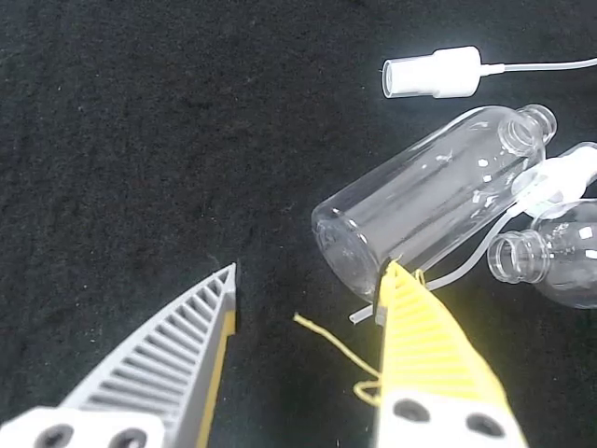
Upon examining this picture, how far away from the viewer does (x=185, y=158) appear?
0.189 meters

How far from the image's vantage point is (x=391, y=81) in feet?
0.665

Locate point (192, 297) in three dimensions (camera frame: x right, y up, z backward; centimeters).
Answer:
(-2.5, -2.0, -11.1)

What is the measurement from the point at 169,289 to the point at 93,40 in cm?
13.9

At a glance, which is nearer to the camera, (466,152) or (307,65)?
(466,152)

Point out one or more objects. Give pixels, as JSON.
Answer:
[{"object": "yellow thread", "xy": [340, 344]}]

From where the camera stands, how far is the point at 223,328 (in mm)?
111

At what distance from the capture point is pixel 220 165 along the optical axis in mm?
188

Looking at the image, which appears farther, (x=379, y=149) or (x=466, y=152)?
(x=379, y=149)

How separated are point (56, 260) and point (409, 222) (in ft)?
0.435

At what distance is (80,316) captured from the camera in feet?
0.513

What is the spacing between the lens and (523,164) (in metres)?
0.163

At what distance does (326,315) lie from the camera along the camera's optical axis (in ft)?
0.535

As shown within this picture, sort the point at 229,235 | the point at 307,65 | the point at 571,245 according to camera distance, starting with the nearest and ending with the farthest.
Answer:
the point at 571,245 < the point at 229,235 < the point at 307,65

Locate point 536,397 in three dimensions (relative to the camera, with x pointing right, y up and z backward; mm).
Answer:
(92, -65, -156)

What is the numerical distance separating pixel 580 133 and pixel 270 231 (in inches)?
6.50

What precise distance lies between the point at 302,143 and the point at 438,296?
89 mm

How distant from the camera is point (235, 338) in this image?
0.515 feet
